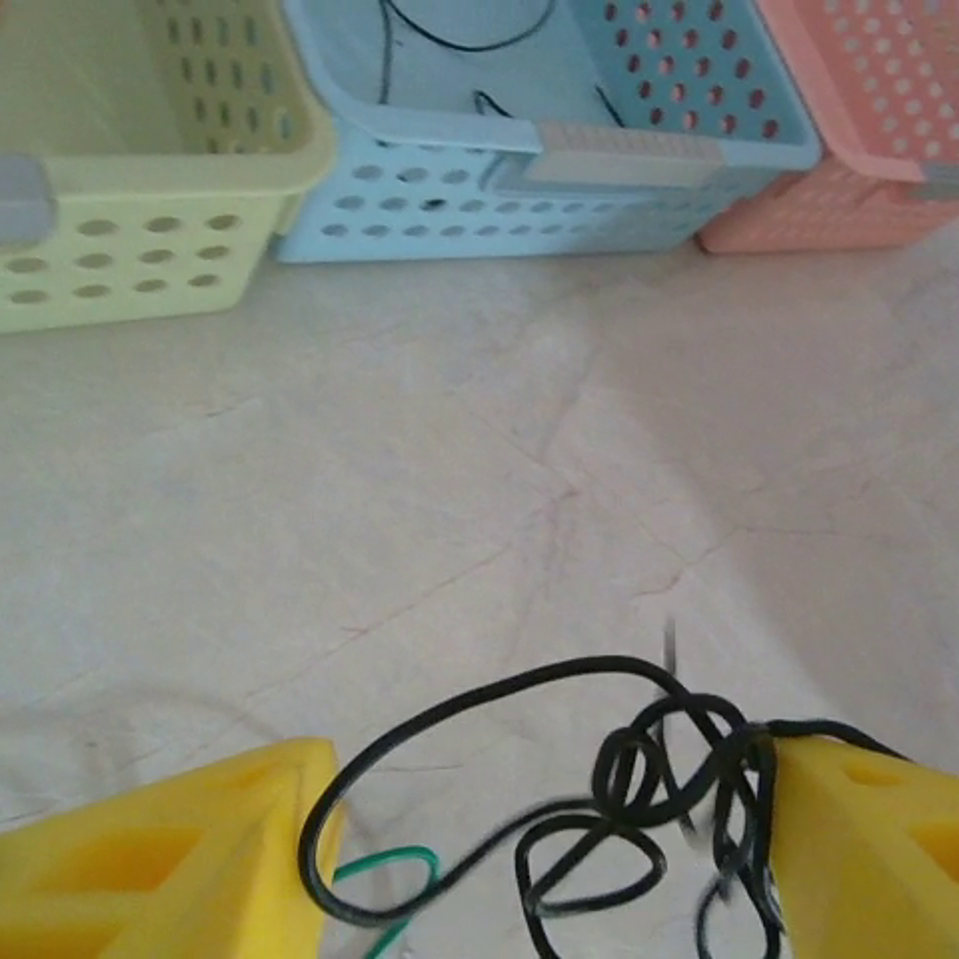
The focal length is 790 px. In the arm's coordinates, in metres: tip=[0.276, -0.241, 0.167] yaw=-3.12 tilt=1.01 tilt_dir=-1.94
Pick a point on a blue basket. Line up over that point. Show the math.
Blue basket: pixel (432, 180)
Going straight down, the gripper lands at: (262, 819)
Error right in the image ~ 0.010 m
Error up in the image ~ 0.177 m
Image right, in the arm's axes = (cos(yaw), sin(yaw)) = (cos(-3.12), sin(-3.12)) = (-1.000, -0.022)
Image up, in the arm's axes = (-sin(yaw), cos(yaw)) = (0.022, -1.000)
Move = error right * image right + error up * image up = 0.010 * (-1.000, -0.022) + 0.177 * (0.022, -1.000) = (-0.006, -0.177) m
Target = tip + move = (0.276, -0.241) + (-0.006, -0.177) = (0.270, -0.418) m
Distance to move = sqrt((-0.006)**2 + (-0.177)**2) = 0.177 m
Lined up to begin with (within 0.02 m)? 0.177 >= 0.02, so no
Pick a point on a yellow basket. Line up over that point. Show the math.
Yellow basket: pixel (170, 118)
Going straight down, the gripper lands at: (262, 819)
Error right in the image ~ -0.064 m
Error up in the image ~ 0.211 m
Image right, in the arm's axes = (cos(yaw), sin(yaw)) = (cos(-3.12), sin(-3.12)) = (-1.000, -0.022)
Image up, in the arm's axes = (-sin(yaw), cos(yaw)) = (0.022, -1.000)
Move = error right * image right + error up * image up = -0.064 * (-1.000, -0.022) + 0.211 * (0.022, -1.000) = (0.069, -0.210) m
Target = tip + move = (0.276, -0.241) + (0.069, -0.210) = (0.345, -0.451) m
Distance to move = sqrt(0.069**2 + (-0.210)**2) = 0.221 m
Lined up to begin with (within 0.02 m)? 0.221 >= 0.02, so no
